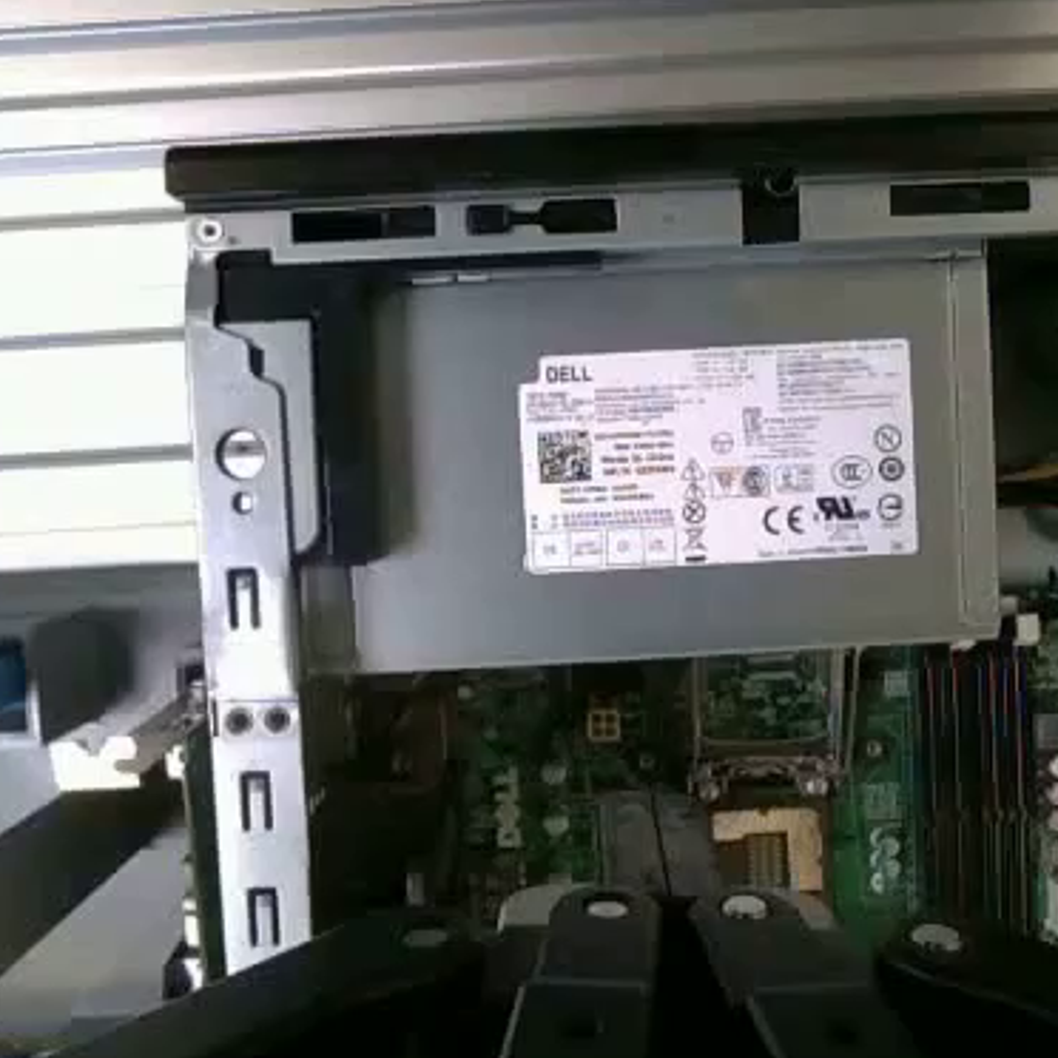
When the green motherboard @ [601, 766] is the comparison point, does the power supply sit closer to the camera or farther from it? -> closer
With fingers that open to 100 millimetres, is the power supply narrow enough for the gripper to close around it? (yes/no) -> yes
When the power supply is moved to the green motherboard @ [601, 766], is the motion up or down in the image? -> down
